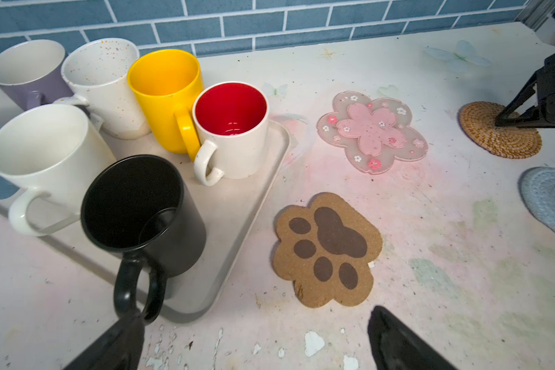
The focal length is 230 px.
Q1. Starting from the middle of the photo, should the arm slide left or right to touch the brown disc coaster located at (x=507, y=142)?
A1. right

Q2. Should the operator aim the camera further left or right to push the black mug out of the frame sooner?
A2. right

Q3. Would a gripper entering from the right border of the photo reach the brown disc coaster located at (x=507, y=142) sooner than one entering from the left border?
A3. yes

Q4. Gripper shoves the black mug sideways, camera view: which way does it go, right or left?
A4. left

